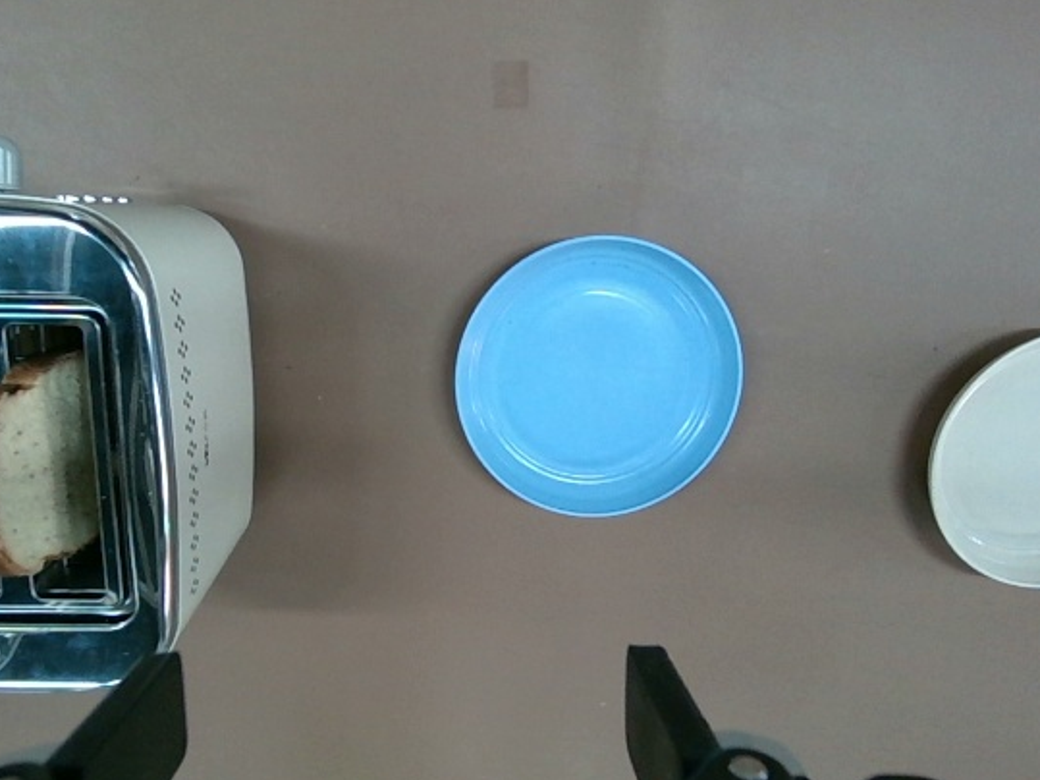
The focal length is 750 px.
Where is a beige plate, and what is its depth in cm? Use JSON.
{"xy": [1008, 473], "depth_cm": 54.4}
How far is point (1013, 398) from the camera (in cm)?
53.2
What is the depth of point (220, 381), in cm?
44.0
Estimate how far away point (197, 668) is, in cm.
58.2
